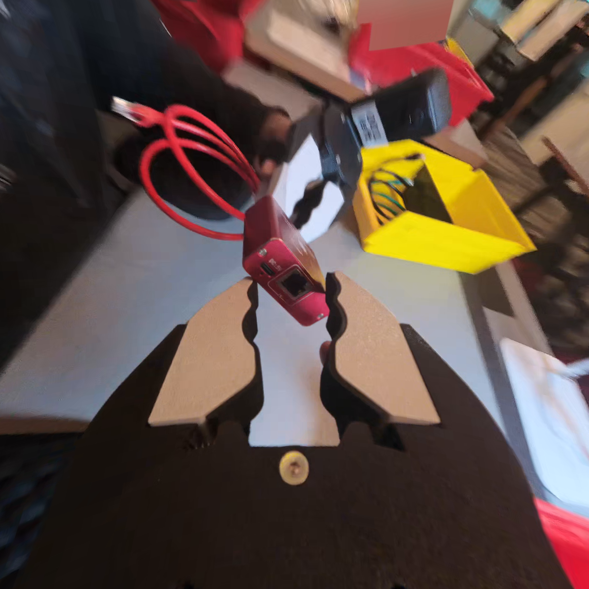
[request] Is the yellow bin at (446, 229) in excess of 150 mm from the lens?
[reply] yep
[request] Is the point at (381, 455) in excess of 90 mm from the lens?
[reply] nope
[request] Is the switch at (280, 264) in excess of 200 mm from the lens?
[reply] nope
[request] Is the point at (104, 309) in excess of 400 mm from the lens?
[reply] nope
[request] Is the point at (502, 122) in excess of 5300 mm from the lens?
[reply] nope
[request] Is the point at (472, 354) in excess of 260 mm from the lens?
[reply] yep
